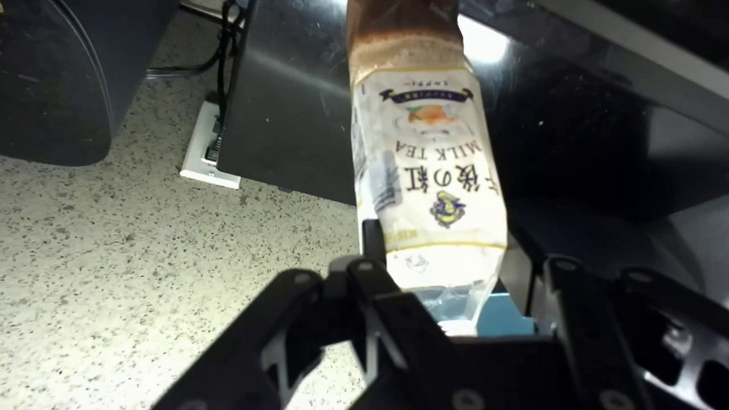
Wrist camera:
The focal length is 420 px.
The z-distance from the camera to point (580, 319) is 9.4 cm.
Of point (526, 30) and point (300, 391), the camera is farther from point (300, 391).
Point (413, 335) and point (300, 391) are 46.9 cm apart.
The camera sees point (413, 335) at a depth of 8.8 cm.
